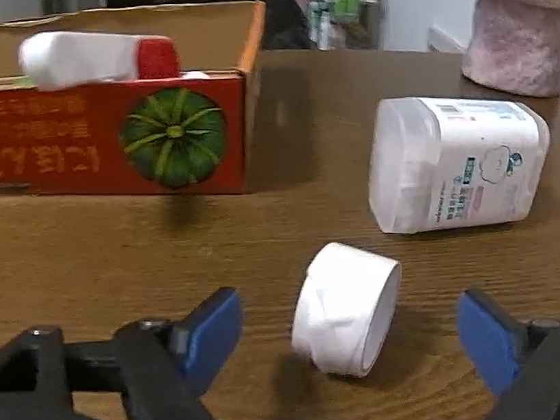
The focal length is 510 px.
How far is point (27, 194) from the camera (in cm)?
26.8
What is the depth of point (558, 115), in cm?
44.5
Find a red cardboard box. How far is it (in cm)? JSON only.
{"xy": [42, 149], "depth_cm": 25.4}
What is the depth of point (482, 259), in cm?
25.1
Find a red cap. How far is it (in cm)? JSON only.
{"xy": [157, 57], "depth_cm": 33.8}
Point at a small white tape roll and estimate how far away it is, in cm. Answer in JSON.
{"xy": [347, 317], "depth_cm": 15.9}
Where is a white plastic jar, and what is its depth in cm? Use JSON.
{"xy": [457, 165], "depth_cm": 24.2}
